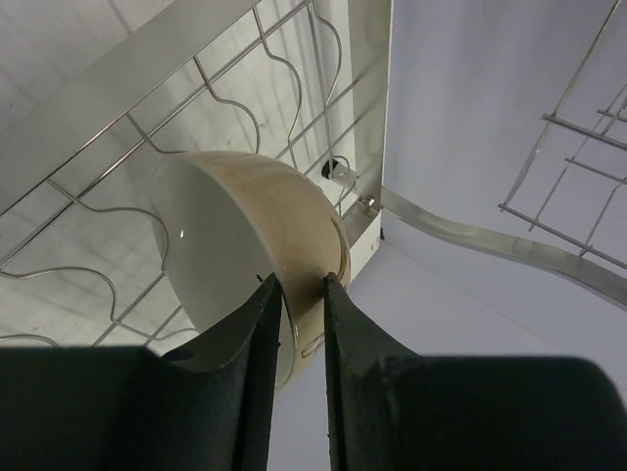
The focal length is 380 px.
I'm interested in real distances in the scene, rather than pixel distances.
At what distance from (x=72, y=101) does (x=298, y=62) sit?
0.201 metres

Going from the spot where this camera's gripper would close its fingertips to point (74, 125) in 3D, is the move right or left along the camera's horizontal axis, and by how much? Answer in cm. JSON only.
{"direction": "left", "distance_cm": 7.0}

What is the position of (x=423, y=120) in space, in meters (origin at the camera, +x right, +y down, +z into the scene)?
(0.131, -0.149, 0.481)

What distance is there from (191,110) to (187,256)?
9.1cm

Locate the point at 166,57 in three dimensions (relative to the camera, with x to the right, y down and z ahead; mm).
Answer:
(-53, -62, 129)

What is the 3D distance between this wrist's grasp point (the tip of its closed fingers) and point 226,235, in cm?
8.0

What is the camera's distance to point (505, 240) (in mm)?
331

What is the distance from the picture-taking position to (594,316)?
0.578 metres

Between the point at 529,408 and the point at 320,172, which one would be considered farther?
the point at 320,172

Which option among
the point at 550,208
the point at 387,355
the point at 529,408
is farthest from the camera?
the point at 550,208

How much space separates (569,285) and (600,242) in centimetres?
12.8

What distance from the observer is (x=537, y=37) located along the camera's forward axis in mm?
312

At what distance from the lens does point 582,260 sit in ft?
0.960

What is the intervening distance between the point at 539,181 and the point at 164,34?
0.433 meters

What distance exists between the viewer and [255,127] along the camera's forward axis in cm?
29.0

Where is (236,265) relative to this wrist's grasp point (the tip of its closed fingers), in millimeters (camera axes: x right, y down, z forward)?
(-39, -9, 67)

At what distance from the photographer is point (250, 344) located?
0.087 metres

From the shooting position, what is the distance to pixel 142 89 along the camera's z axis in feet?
0.406

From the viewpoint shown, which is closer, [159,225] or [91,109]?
[91,109]

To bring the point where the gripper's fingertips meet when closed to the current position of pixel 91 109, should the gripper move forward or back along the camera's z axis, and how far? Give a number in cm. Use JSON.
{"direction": "back", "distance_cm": 2.6}

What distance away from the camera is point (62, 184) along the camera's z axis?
0.195 m

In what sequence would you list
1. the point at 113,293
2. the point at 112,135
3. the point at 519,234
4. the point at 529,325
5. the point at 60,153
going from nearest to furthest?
the point at 60,153, the point at 112,135, the point at 113,293, the point at 519,234, the point at 529,325

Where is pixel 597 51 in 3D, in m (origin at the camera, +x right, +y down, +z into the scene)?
(0.207, -0.139, 0.282)

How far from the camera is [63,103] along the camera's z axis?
0.412ft

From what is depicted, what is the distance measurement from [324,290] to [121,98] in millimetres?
95

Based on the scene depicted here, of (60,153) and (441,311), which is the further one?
(441,311)

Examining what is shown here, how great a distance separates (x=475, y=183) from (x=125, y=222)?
438 mm
